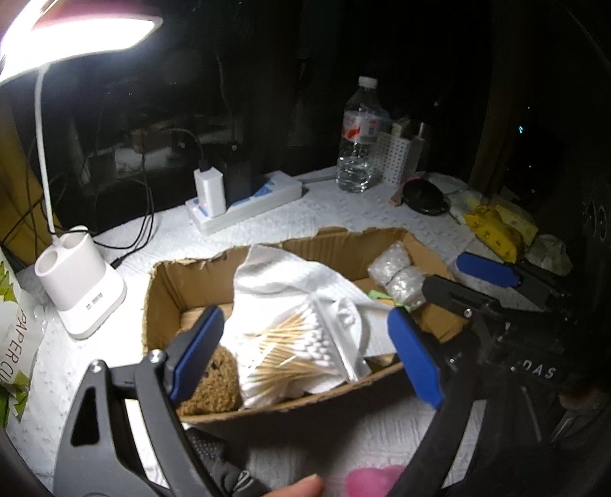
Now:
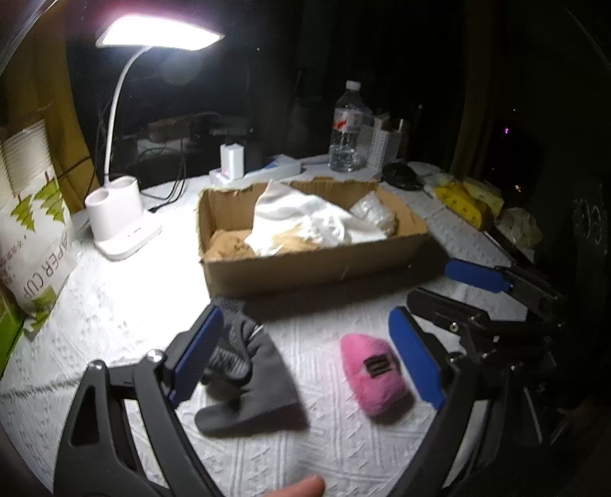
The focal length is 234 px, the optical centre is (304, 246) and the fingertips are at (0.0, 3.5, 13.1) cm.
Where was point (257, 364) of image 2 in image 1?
out of view
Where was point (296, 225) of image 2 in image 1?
[292, 316]
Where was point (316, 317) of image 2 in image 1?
[318, 442]
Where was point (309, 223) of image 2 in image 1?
[311, 316]
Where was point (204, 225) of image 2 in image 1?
[160, 313]
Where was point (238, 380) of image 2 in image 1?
out of view
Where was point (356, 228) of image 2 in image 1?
[377, 310]
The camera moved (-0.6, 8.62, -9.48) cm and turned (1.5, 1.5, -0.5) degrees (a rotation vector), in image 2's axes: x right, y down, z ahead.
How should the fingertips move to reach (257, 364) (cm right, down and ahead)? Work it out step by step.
Same point in image 1: out of view, so can't triangulate
Depth ~ 15.7 cm
Right of the camera ~ -3.5 cm
Down from the camera ~ 8.8 cm
From the fingertips = (right, down, depth) - fingertips = (-3.5, 8.8, 15.7) - (0.0, 3.5, 13.1) = (-3.5, 5.3, 2.6) cm
Would closing now pinch that exact spot? no
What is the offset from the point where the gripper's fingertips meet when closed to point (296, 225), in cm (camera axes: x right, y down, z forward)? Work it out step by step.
Same point in image 1: (292, 316)
Lens distortion: small
Without the rotation = (292, 316) rotated by (-1.5, -1.5, 0.5) degrees = (285, 323)
Parallax in y = 323 - 225 = 98 px
Pixels from centre = 323 - 246 = 77 px
Depth = (focal length * move down - pixels from centre * move ahead) / parallax = (234 * 8.62 - 77 * (-9.48)) / 98 = (2017.08 - (-729.96)) / 98 = 2747.04 / 98 = 28.0 cm
Right of the camera = (x - centre x) * depth / focal length = (296 - 304) * 28.0 / 234 = -1.0 cm
Down from the camera = (y - centre y) * depth / focal length = (225 - 246) * 28.0 / 234 = -2.5 cm
From the fingertips = (right, down, depth) - fingertips = (-1.0, -2.5, 28.0) - (0.0, 3.5, 13.1) = (-1.0, -6.0, 14.9) cm
Would closing now pinch that exact spot? no
